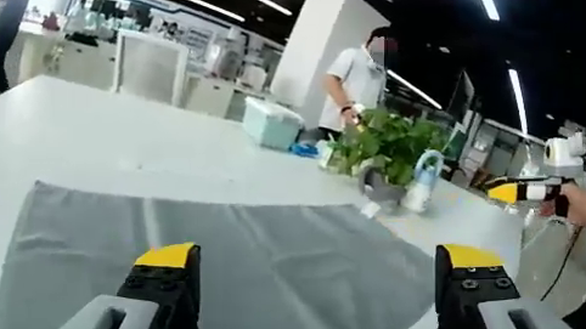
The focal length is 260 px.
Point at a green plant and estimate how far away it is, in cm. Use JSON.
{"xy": [392, 140], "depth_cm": 79.1}
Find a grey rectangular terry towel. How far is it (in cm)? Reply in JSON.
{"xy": [310, 288], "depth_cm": 29.2}
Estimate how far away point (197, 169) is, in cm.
50.6
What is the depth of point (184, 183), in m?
0.424
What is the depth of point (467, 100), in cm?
195.9
